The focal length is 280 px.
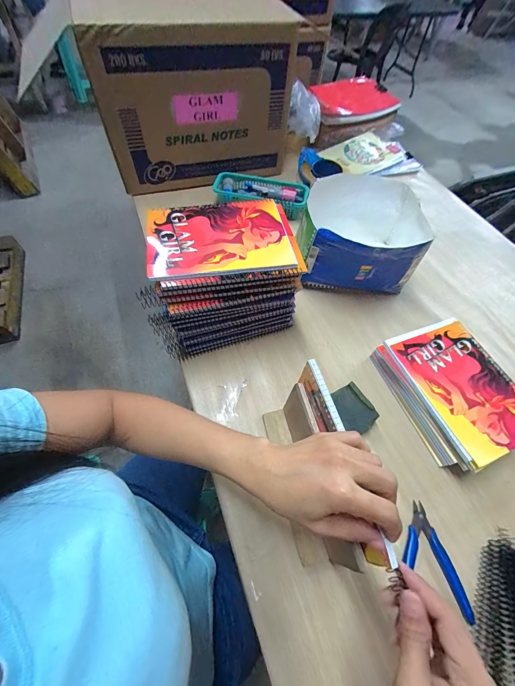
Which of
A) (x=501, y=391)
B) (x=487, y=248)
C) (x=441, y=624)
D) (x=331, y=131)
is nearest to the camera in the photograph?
(x=441, y=624)

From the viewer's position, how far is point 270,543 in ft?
1.194

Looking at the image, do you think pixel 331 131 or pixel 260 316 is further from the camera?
pixel 331 131

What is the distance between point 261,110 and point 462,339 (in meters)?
0.687

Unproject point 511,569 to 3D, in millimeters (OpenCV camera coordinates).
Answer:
(317, 284, 356)

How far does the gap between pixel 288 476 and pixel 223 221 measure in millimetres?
357

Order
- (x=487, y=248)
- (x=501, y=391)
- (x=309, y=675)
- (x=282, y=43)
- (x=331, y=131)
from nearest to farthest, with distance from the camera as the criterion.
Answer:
(x=309, y=675)
(x=501, y=391)
(x=282, y=43)
(x=487, y=248)
(x=331, y=131)

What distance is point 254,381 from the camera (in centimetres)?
48.1

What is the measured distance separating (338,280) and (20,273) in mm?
2107

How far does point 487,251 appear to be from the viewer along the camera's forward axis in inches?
28.00

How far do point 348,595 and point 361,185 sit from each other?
68.0 centimetres

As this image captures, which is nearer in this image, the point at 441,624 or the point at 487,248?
the point at 441,624

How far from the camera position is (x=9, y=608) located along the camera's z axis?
155 millimetres

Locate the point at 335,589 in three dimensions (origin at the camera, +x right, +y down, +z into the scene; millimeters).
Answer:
(95, 302, 348)

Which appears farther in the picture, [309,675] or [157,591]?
[309,675]

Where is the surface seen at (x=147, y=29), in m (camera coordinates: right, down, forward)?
(-0.188, -0.539, 0.488)

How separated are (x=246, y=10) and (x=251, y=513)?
1.110 meters

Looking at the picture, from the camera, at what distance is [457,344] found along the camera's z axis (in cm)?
47.4

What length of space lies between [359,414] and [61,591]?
0.380 metres

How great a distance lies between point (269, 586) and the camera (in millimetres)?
348

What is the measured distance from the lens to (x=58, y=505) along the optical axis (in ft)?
0.663

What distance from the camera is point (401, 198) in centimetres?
59.3

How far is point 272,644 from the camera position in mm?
324
